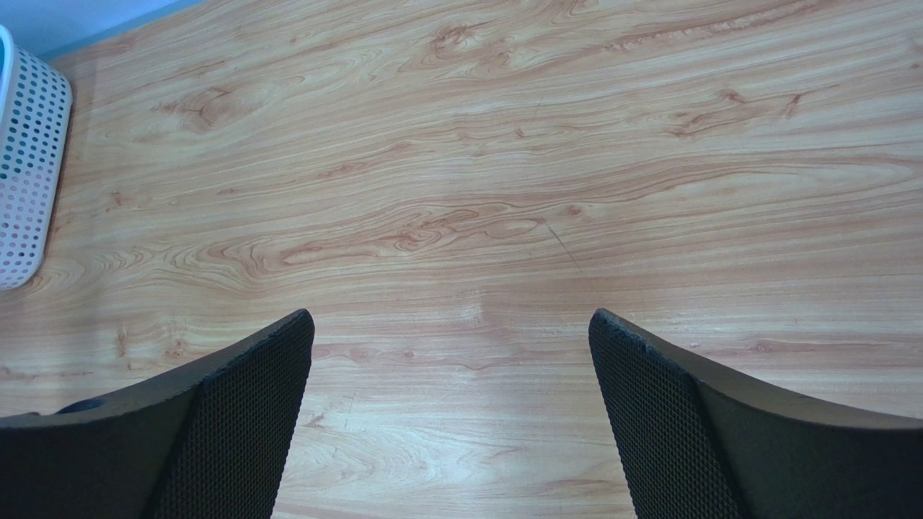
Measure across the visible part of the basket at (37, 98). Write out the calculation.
Real size: about 27.3 cm
Edges: (36, 58), (36, 271)
Apparent size = 271 - 58 = 213 px
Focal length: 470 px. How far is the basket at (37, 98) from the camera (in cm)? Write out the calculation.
Depth = focal length * real size / apparent size = 470 * 27.3 / 213 = 60.2 cm
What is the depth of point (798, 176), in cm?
31.7
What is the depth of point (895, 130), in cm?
30.2
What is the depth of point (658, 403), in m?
0.098
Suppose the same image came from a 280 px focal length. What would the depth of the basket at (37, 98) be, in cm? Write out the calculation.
Depth = focal length * real size / apparent size = 280 * 27.3 / 213 = 35.9 cm
